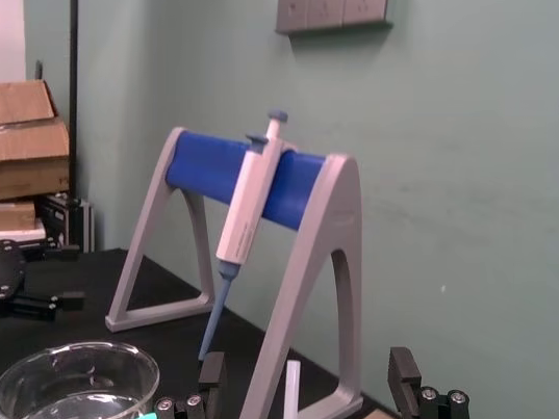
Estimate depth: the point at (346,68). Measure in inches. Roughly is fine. ~31in
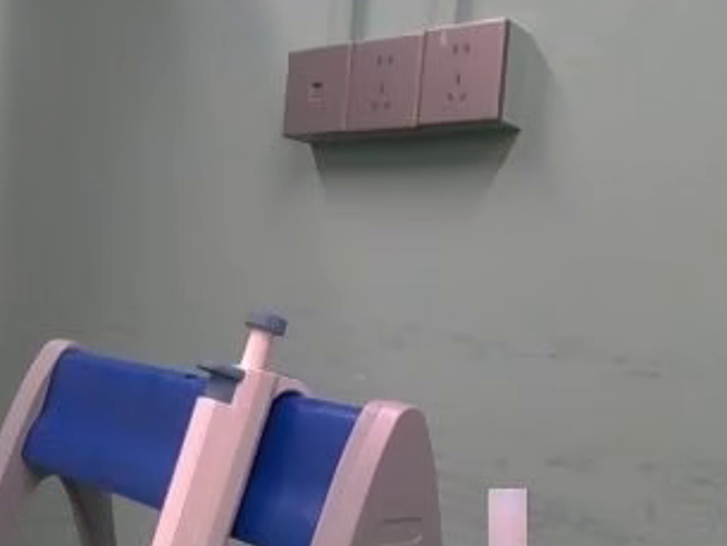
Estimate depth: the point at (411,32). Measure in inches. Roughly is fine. ~36in
